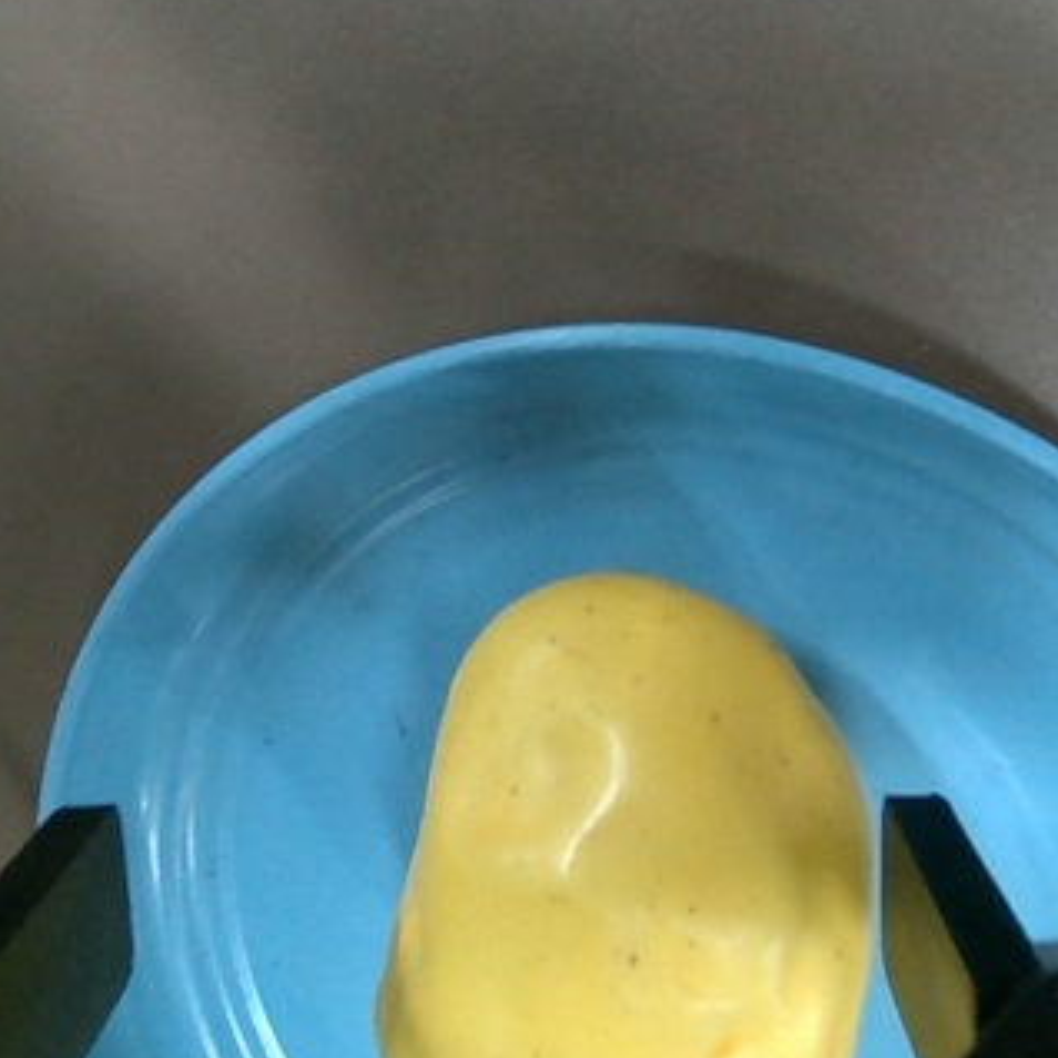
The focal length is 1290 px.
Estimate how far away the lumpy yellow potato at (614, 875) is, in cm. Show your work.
Actual size ≈ 5.4 cm
Opposite edges: (410, 875), (870, 875)
Apparent size = 870 − 410 = 460 px
Depth = focal length × actual size ÷ apparent size = 1290 × 5.4 ÷ 460 = 15.1 cm
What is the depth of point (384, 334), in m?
0.195
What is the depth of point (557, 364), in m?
0.169
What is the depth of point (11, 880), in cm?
13.3
